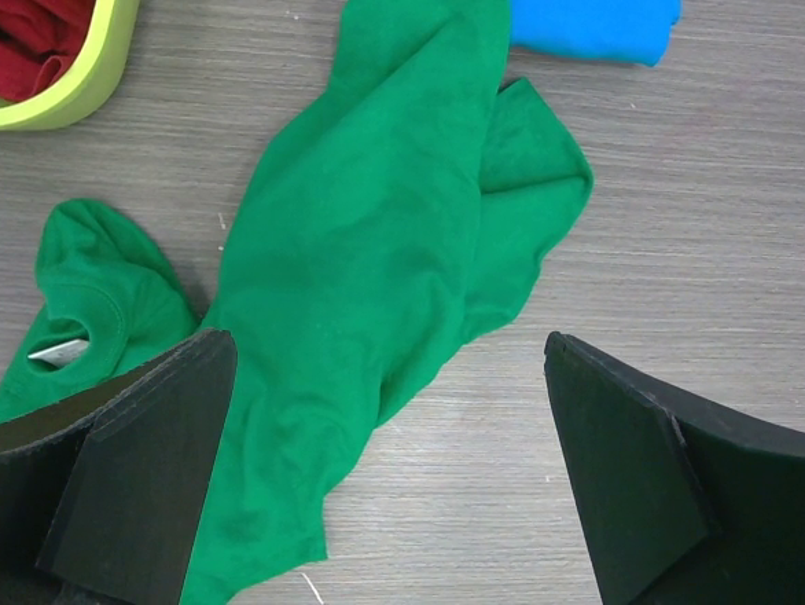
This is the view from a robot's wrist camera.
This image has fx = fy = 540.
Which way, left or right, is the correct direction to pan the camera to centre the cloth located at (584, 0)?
right

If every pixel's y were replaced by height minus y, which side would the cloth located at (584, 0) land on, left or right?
right

